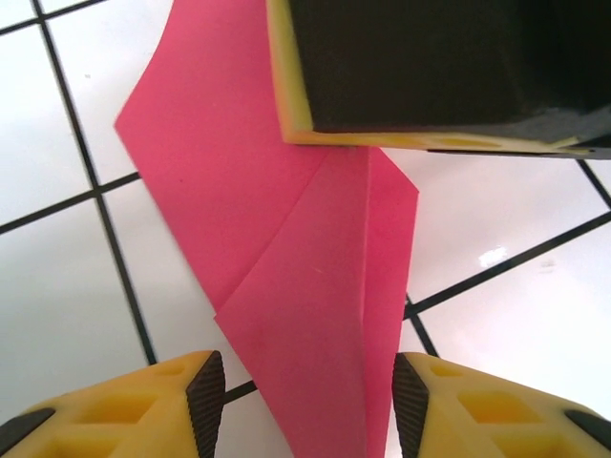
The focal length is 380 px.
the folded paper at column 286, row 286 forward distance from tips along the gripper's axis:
5 cm
